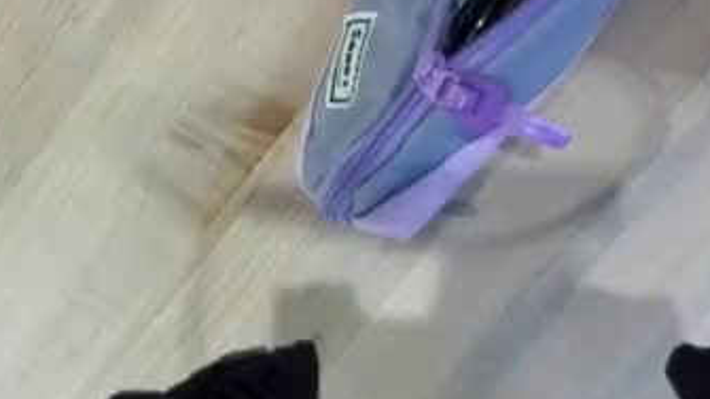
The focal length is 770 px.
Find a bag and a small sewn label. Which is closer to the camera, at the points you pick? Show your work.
Bag: pixel (418, 109), depth ≈ 28.6 cm
Small sewn label: pixel (348, 66), depth ≈ 31.8 cm
Depths: 28.6 < 31.8
Answer: bag
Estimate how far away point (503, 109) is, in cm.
28.7
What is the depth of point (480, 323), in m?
0.38
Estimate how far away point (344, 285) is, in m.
0.38
